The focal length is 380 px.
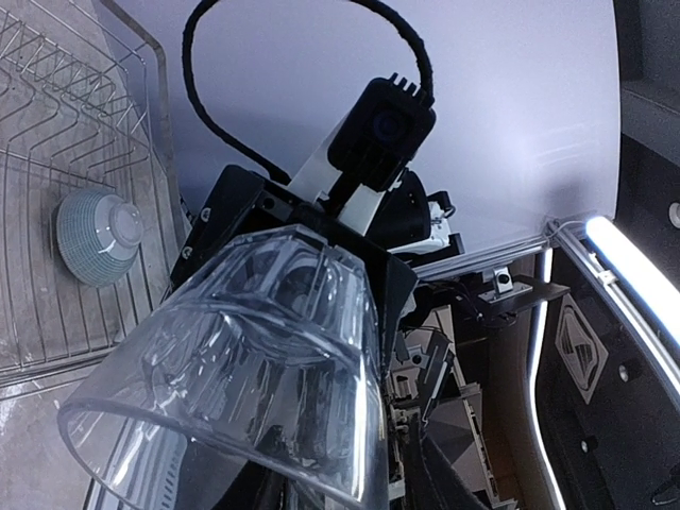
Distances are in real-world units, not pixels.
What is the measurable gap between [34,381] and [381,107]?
36.0 centimetres

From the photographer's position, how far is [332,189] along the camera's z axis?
0.191 meters

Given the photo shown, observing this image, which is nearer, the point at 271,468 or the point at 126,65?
the point at 271,468

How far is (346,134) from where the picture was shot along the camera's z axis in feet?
0.542

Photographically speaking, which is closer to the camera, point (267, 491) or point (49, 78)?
point (267, 491)

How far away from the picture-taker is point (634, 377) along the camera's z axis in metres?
2.210

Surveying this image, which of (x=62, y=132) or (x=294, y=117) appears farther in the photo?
(x=294, y=117)

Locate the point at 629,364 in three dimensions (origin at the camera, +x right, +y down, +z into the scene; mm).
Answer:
(2265, 857, 2256)

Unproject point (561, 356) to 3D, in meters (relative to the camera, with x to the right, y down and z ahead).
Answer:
(2.475, 1.131, 3.621)

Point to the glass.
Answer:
(228, 413)

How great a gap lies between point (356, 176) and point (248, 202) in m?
0.054

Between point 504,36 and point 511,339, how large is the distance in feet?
13.684

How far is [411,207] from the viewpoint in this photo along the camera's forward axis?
0.876ft

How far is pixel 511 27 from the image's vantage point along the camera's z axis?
54.9 cm

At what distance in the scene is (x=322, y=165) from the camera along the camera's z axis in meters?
0.188

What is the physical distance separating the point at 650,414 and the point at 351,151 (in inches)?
140.42

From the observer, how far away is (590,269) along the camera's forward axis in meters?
0.633

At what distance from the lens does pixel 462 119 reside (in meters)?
0.649
